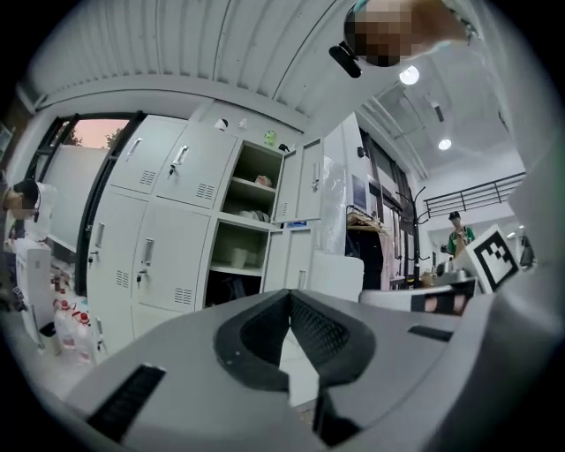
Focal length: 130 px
| the surface at (344, 282) camera depth | 586 mm |
| the surface at (333, 148) camera depth | 1593 mm |
| the surface at (185, 139) z distance from camera | 492 mm |
